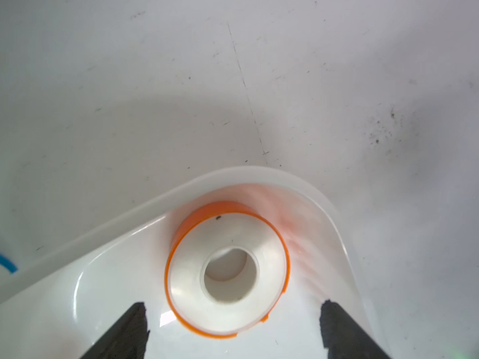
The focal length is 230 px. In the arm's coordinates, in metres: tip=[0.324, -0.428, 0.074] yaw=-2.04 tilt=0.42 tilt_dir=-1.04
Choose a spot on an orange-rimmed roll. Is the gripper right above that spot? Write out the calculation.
Orange-rimmed roll: at (230, 303)
Where the gripper would land: (221, 255)
Gap right in the picture ~ 0.001 m
Gap up in the picture ~ -0.015 m
Picture right, in the arm's axes = (cos(yaw), sin(yaw)) = (cos(-2.04), sin(-2.04)) = (-0.452, -0.892)
Picture up, in the arm's axes = (-sin(yaw), cos(yaw)) = (0.892, -0.452)
Move = gap right * picture right + gap up * picture up = 0.001 * (-0.452, -0.892) + (-0.015) * (0.892, -0.452) = (-0.014, 0.006) m
Goal = tip + move = (0.324, -0.428) + (-0.014, 0.006) = (0.310, -0.422) m
Length of the move = sqrt((-0.014)**2 + 0.006**2) = 0.015 m
Lined up (within 0.02 m)? 0.015 < 0.02, so yes
